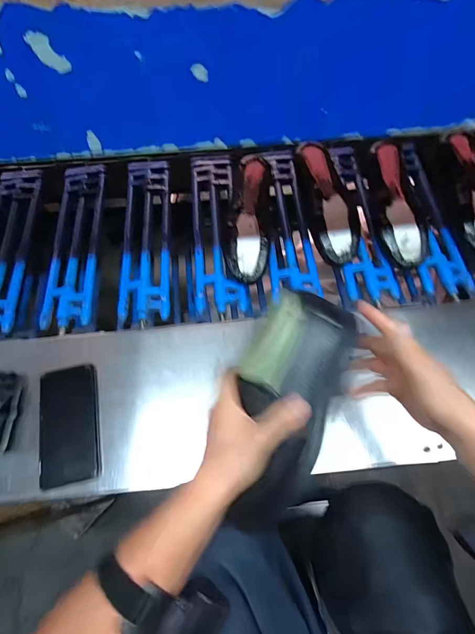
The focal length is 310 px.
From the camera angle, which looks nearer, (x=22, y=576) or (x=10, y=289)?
(x=10, y=289)

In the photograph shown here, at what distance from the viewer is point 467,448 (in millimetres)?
295

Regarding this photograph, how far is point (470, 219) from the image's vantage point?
60.4 centimetres

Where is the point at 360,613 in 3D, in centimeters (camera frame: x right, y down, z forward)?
(14.3, 34.2, 36.3)

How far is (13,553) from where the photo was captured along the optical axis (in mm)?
1037

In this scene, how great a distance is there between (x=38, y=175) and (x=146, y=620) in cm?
83.8

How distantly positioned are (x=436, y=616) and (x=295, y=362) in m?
0.32

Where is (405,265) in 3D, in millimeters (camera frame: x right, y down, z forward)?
(315, -96, 591)

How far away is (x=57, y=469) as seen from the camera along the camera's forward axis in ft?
1.41

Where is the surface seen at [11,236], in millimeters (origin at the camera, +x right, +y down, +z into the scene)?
(-472, -167, 656)

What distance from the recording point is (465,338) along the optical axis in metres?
0.52

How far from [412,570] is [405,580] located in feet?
0.04

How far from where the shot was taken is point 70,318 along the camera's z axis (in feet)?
1.85

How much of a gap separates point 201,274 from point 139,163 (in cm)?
34.5

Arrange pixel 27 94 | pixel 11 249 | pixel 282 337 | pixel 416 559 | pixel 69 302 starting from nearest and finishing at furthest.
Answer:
pixel 27 94 → pixel 282 337 → pixel 416 559 → pixel 69 302 → pixel 11 249

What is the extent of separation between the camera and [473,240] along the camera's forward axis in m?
0.61

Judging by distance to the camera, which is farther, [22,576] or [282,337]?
[22,576]

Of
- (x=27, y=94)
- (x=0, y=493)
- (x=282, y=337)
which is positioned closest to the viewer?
(x=27, y=94)

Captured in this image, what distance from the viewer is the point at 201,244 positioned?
2.089 feet

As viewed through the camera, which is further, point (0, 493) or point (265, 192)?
point (265, 192)

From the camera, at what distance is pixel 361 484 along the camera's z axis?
0.42m

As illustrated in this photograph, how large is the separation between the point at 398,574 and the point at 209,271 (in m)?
0.52

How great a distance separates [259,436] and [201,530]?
9.3 centimetres
